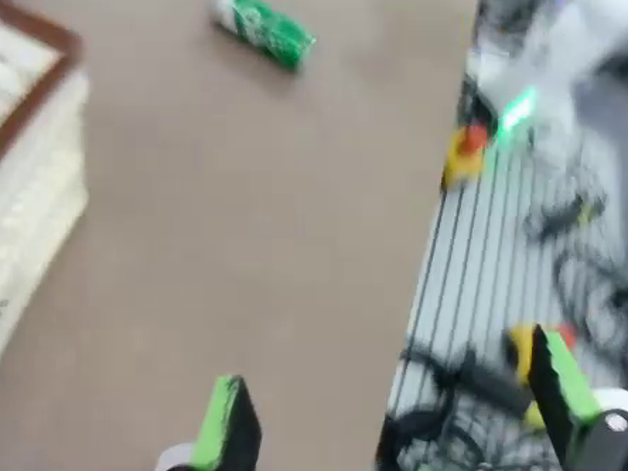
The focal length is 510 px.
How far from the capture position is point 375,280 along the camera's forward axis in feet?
1.74

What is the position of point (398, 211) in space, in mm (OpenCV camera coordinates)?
(96, -28, 581)

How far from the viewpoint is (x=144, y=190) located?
47.8 cm

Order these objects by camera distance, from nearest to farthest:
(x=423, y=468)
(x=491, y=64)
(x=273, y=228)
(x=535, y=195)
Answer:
1. (x=273, y=228)
2. (x=423, y=468)
3. (x=535, y=195)
4. (x=491, y=64)

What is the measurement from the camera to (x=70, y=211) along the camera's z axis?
40.8 cm

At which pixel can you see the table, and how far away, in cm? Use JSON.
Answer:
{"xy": [236, 245], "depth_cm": 49.0}

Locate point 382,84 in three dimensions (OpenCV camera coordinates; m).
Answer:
(0.090, -0.203, 0.660)

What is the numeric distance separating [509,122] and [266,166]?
0.56m

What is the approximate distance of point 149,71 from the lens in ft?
1.76

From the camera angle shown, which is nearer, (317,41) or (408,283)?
(408,283)

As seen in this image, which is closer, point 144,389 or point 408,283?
point 144,389

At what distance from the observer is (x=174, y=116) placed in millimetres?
523

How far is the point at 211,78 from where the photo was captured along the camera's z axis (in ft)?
1.84

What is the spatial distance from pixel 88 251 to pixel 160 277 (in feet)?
0.23

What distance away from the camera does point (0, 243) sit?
0.955ft

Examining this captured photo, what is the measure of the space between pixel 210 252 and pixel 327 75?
0.948ft

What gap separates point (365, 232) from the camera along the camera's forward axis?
1.811 ft

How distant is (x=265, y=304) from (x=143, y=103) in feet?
0.82
